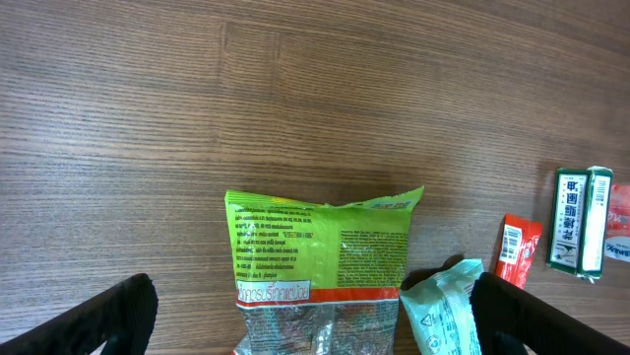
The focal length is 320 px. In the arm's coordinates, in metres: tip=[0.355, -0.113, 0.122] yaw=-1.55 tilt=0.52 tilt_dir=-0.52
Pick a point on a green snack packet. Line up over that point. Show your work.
Green snack packet: pixel (320, 252)
Where the gripper would land: (265, 230)
Gap right in the image ≈ 0.036 m
Gap up in the image ≈ -0.016 m
Image right, in the arm's axes = (cos(yaw), sin(yaw)) = (cos(-1.55), sin(-1.55)) = (0.021, -1.000)
Image up, in the arm's axes = (-sin(yaw), cos(yaw)) = (1.000, 0.021)
Move = gap right * image right + gap up * image up = 0.036 * (0.021, -1.000) + (-0.016) * (1.000, 0.021) = (-0.015, -0.036) m
Target = tip + move = (0.355, -0.113) + (-0.015, -0.036) = (0.340, -0.149) m
Distance to move = sqrt((-0.015)^2 + (-0.036)^2) = 0.039 m
Lined up before moving (within 0.02 m)? 0.039 >= 0.02, so no
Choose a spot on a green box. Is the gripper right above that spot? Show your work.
Green box: pixel (583, 185)
Where the gripper would land: (265, 230)
Gap right in the image ≈ 0.282 m
Gap up in the image ≈ 0.026 m
Image right, in the arm's axes = (cos(yaw), sin(yaw)) = (cos(-1.55), sin(-1.55)) = (0.021, -1.000)
Image up, in the arm's axes = (-sin(yaw), cos(yaw)) = (1.000, 0.021)
Move = gap right * image right + gap up * image up = 0.282 * (0.021, -1.000) + 0.026 * (1.000, 0.021) = (0.032, -0.281) m
Target = tip + move = (0.355, -0.113) + (0.032, -0.281) = (0.387, -0.394) m
Distance to move = sqrt(0.032^2 + (-0.281)^2) = 0.283 m
Lined up (within 0.02 m)? 0.283 >= 0.02, so no
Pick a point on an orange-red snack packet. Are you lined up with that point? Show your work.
Orange-red snack packet: pixel (522, 230)
Where the gripper would land: (265, 230)
Gap right in the image ≈ 0.232 m
Gap up in the image ≈ -0.014 m
Image right, in the arm's axes = (cos(yaw), sin(yaw)) = (cos(-1.55), sin(-1.55)) = (0.021, -1.000)
Image up, in the arm's axes = (-sin(yaw), cos(yaw)) = (1.000, 0.021)
Move = gap right * image right + gap up * image up = 0.232 * (0.021, -1.000) + (-0.014) * (1.000, 0.021) = (-0.009, -0.232) m
Target = tip + move = (0.355, -0.113) + (-0.009, -0.232) = (0.346, -0.345) m
Distance to move = sqrt((-0.009)^2 + (-0.232)^2) = 0.232 m
Lined up (within 0.02 m)? 0.232 >= 0.02, so no
